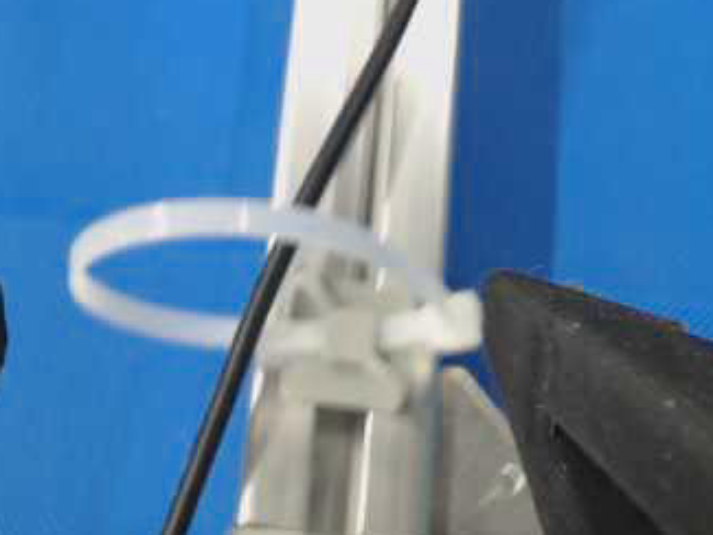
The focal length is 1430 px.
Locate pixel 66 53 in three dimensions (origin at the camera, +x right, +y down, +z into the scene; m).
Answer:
(-0.057, -0.042, 0.276)

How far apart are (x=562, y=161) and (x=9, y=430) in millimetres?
114

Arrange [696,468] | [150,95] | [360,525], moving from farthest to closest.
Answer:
[150,95], [360,525], [696,468]

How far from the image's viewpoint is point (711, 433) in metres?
0.10

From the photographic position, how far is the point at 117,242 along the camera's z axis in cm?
17.7

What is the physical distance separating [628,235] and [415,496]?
0.251 feet

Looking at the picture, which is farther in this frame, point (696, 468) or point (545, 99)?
point (545, 99)

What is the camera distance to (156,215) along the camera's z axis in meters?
0.17

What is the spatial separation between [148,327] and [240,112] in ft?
0.25

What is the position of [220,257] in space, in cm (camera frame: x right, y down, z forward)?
(-2.5, -0.2, 26.1)

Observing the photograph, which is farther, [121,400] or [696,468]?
[121,400]

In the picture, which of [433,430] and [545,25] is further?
[545,25]

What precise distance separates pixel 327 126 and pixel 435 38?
2.5cm

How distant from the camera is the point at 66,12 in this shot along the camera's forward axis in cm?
28.0

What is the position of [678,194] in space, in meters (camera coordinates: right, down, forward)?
(0.060, -0.014, 0.271)

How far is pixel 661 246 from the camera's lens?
26.7cm

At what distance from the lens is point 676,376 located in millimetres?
111

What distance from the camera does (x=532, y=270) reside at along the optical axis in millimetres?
263

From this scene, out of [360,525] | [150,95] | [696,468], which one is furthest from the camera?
[150,95]

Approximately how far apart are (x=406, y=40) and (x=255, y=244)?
46 mm

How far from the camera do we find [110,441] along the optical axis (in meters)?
0.25

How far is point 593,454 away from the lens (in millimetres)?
124
